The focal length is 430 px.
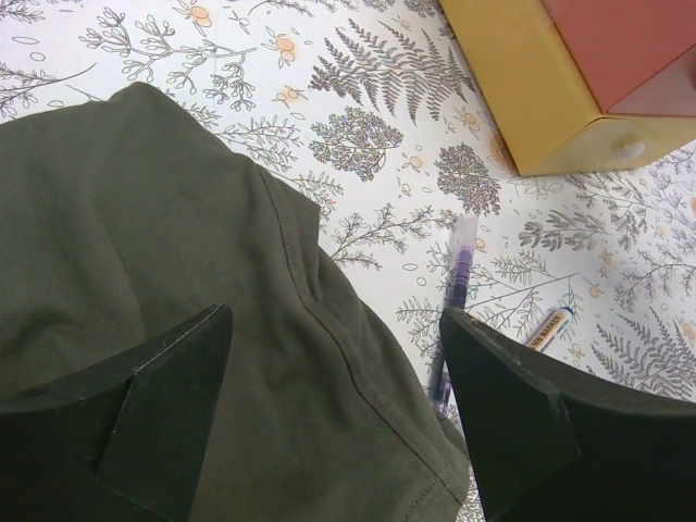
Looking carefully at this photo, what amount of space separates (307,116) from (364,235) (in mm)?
88

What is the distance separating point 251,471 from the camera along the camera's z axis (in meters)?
0.155

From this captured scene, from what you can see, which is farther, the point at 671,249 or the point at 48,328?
the point at 671,249

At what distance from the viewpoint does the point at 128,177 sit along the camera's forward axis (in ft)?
0.591

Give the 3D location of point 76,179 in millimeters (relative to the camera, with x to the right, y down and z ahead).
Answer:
(-101, -33, 162)

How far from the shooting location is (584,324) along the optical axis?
307 millimetres

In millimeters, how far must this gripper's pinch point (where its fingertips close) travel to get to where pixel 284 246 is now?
50

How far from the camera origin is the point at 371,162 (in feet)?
0.933

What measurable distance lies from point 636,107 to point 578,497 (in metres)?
0.303

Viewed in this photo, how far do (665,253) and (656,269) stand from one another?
26 mm

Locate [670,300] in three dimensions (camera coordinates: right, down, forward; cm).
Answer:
(28.2, 3.0, 35.9)

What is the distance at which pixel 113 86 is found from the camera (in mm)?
232

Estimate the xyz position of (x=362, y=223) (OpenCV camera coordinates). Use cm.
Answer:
(1.4, -2.5, 26.3)

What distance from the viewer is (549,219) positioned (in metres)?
0.336

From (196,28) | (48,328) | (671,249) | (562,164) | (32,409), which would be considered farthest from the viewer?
(671,249)

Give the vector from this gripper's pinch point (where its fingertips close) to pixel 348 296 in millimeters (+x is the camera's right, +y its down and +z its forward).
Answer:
(6, -4, 46)

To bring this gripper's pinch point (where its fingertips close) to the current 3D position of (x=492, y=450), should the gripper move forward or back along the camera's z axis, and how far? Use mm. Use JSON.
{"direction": "back", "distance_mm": 48}

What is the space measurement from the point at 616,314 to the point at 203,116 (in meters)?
0.326

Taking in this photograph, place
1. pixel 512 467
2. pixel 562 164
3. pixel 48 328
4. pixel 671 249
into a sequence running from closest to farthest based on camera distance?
pixel 512 467
pixel 48 328
pixel 562 164
pixel 671 249

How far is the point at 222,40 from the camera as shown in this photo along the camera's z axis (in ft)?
0.899

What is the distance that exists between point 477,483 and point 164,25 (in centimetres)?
29.2

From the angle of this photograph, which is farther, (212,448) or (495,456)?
(212,448)

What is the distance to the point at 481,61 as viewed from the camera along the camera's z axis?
0.355 meters

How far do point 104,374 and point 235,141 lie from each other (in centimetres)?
18.9

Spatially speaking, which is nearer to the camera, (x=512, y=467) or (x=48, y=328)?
(x=512, y=467)

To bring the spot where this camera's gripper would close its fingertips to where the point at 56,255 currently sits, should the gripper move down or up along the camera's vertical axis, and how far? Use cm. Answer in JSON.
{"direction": "up", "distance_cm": 2.2}

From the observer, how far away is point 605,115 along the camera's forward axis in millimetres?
282
